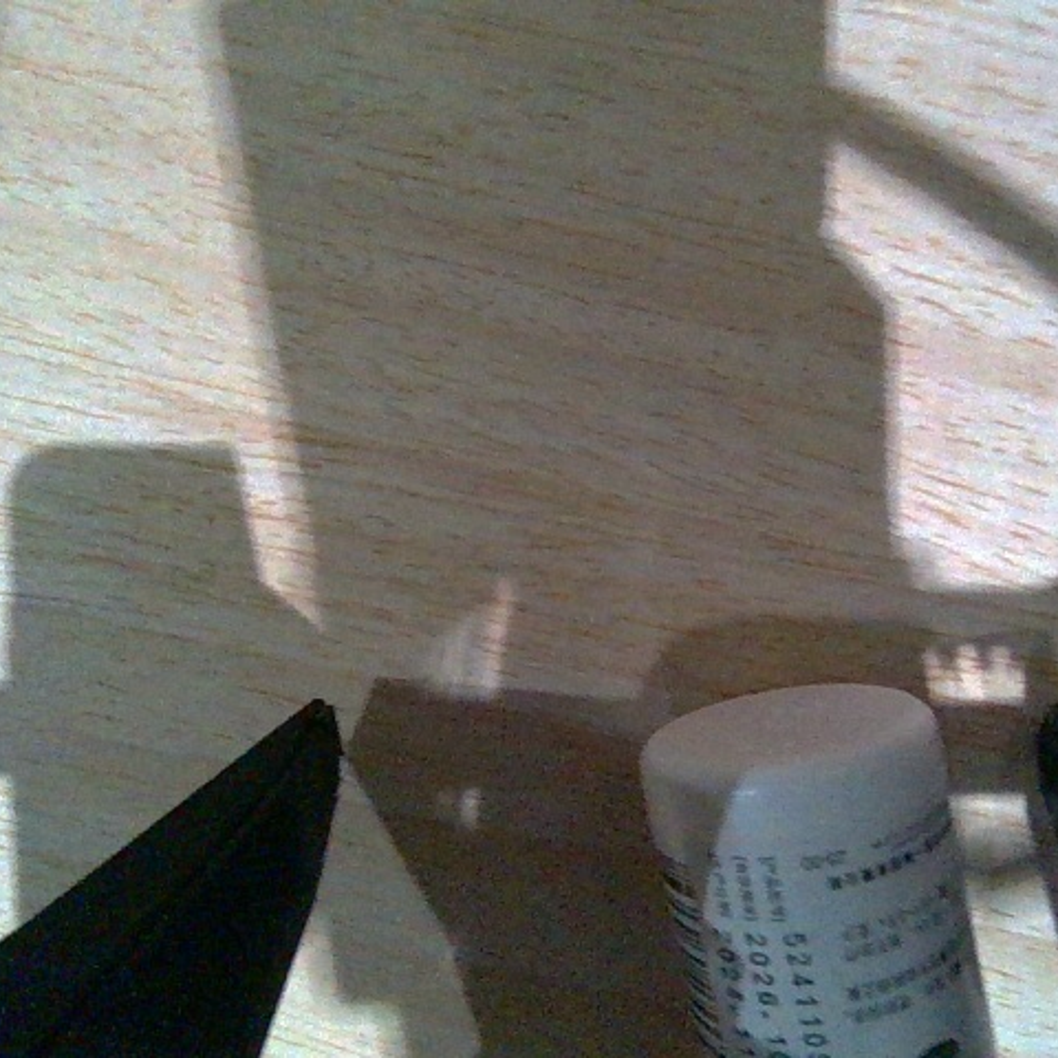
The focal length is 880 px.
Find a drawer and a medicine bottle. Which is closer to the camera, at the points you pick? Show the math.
Drawer: pixel (571, 331), depth ≈ 10.2 cm
Medicine bottle: pixel (816, 884), depth ≈ 7.9 cm
Comparison: 7.9 < 10.2
Closer to the camera: medicine bottle
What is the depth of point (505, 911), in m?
0.106
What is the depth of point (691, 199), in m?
0.100
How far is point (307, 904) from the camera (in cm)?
9.2
